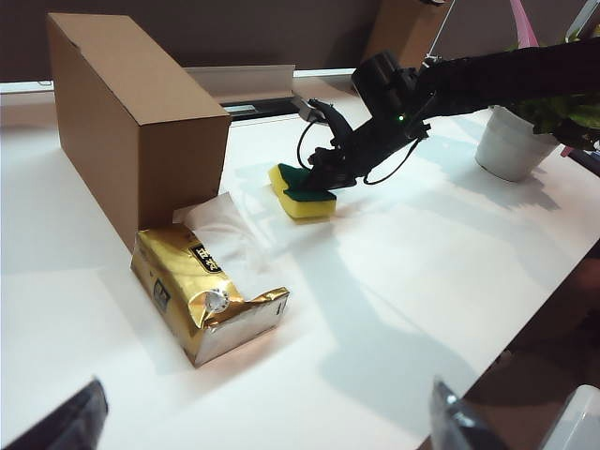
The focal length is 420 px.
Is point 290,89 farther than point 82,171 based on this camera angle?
Yes

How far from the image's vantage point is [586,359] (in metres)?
1.723

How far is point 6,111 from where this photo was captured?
0.598 m

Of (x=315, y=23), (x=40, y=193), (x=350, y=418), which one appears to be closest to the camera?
(x=350, y=418)

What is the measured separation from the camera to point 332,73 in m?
1.097

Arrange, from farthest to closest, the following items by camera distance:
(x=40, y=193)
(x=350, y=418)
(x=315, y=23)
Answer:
1. (x=315, y=23)
2. (x=40, y=193)
3. (x=350, y=418)

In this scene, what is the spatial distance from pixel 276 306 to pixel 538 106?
25.46 inches

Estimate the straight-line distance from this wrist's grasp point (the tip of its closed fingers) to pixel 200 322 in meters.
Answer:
0.293

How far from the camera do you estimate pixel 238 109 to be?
81.2 cm

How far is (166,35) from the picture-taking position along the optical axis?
2.365 ft

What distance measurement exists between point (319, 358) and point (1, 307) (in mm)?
301

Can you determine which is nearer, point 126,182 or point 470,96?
point 126,182

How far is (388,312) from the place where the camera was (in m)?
0.523

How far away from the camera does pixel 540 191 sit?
3.084 ft

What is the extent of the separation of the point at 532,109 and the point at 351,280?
526 mm

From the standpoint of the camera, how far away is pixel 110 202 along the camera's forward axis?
478mm

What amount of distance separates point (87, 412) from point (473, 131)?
1.162 metres

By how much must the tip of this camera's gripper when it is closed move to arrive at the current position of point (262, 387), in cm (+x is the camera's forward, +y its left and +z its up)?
(30.5, 3.3, -11.3)

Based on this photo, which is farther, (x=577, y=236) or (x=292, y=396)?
(x=577, y=236)

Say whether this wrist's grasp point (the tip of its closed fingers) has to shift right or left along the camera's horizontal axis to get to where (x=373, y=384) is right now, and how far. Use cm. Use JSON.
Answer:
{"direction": "right", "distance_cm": 7.6}

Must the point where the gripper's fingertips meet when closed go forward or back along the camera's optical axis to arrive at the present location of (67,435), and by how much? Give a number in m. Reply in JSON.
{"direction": "back", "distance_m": 0.017}

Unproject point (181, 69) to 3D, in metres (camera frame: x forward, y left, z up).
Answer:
(0.451, 0.134, 0.165)

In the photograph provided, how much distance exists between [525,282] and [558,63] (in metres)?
0.364

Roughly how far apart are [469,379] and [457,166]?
1.774ft

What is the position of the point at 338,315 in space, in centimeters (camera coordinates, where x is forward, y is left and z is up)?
(49.5, -3.6, -10.4)

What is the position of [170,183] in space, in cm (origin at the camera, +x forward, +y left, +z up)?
(41.7, 13.5, 4.2)

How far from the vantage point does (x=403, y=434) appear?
1.334ft
